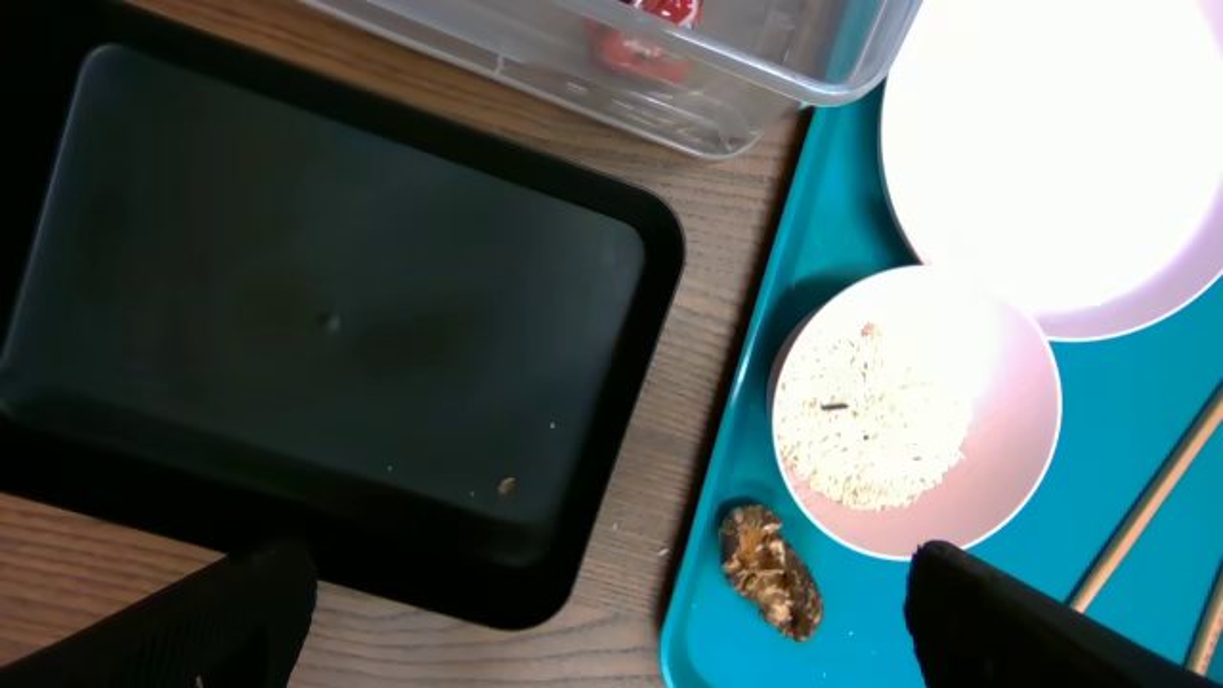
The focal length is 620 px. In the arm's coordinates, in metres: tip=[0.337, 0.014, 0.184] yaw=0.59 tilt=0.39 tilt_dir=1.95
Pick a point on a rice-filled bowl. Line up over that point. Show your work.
Rice-filled bowl: pixel (914, 385)
Spot straight below the gripper: (574, 391)
Error right in the image: about 0.151 m
Error up in the image: about 0.005 m
Image right, in the arm's axes = (cos(yaw), sin(yaw)) = (cos(0.59), sin(0.59)) = (0.831, 0.556)
Image up, in the arm's axes = (-sin(yaw), cos(yaw)) = (-0.556, 0.831)
Move = error right * image right + error up * image up = 0.151 * (0.831, 0.556) + 0.005 * (-0.556, 0.831) = (0.123, 0.088) m
Goal = tip + move = (0.337, 0.014) + (0.123, 0.088) = (0.460, 0.102) m
Distance to move = sqrt(0.123^2 + 0.088^2) = 0.151 m
Lined up to begin with (within 0.02 m)? 0.151 >= 0.02, so no
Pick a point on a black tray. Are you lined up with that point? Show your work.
Black tray: pixel (337, 297)
Spot straight below the gripper: (574, 391)
Error right in the image: about -0.103 m
Error up in the image: about 0.042 m
Image right, in the arm's axes = (cos(yaw), sin(yaw)) = (cos(0.59), sin(0.59)) = (0.831, 0.556)
Image up, in the arm's axes = (-sin(yaw), cos(yaw)) = (-0.556, 0.831)
Move = error right * image right + error up * image up = -0.103 * (0.831, 0.556) + 0.042 * (-0.556, 0.831) = (-0.109, -0.022) m
Goal = tip + move = (0.337, 0.014) + (-0.109, -0.022) = (0.228, -0.008) m
Distance to move = sqrt((-0.109)^2 + (-0.022)^2) = 0.111 m
Lined up (within 0.02 m)? 0.111 >= 0.02, so no
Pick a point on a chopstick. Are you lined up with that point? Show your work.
Chopstick: pixel (1170, 480)
Spot straight below the gripper: (574, 391)
Error right in the image: about 0.297 m
Error up in the image: about -0.046 m
Image right, in the arm's axes = (cos(yaw), sin(yaw)) = (cos(0.59), sin(0.59)) = (0.831, 0.556)
Image up, in the arm's axes = (-sin(yaw), cos(yaw)) = (-0.556, 0.831)
Move = error right * image right + error up * image up = 0.297 * (0.831, 0.556) + (-0.046) * (-0.556, 0.831) = (0.272, 0.127) m
Goal = tip + move = (0.337, 0.014) + (0.272, 0.127) = (0.609, 0.141) m
Distance to move = sqrt(0.272^2 + 0.127^2) = 0.300 m
Lined up (within 0.02 m)? 0.300 >= 0.02, so no
